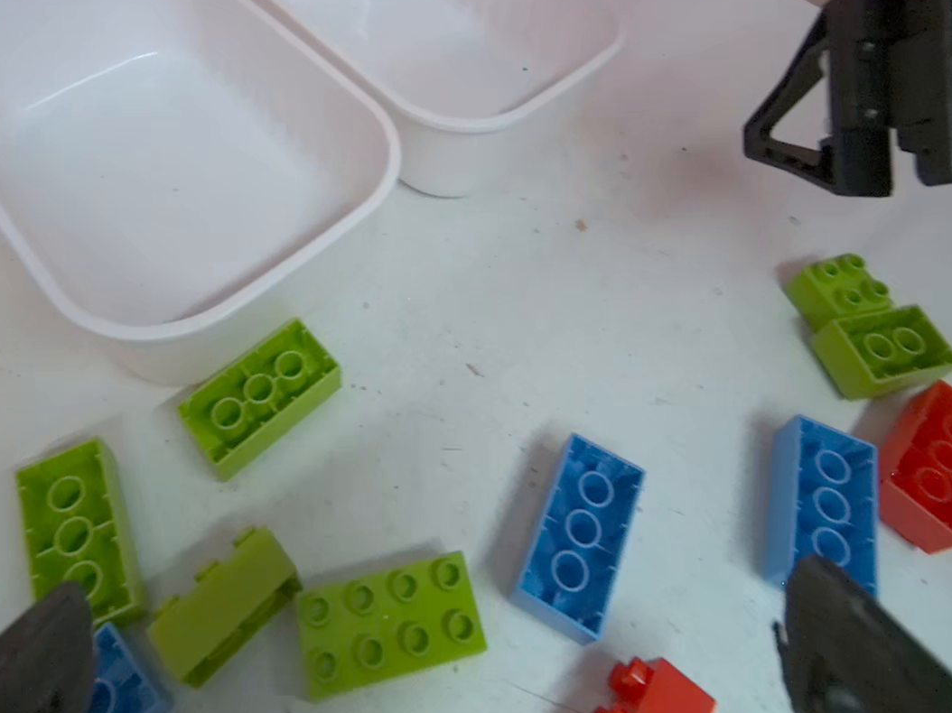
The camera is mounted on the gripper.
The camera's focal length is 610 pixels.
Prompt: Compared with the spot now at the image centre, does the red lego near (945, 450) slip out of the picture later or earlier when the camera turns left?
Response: earlier

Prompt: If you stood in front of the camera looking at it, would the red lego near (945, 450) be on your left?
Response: yes

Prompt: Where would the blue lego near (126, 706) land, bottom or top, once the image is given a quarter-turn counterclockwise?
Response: bottom

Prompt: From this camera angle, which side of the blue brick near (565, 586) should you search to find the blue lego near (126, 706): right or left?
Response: left

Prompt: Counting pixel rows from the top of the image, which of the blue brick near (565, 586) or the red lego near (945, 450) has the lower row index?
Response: the red lego

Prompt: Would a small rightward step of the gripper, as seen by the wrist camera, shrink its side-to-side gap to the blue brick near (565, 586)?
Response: yes

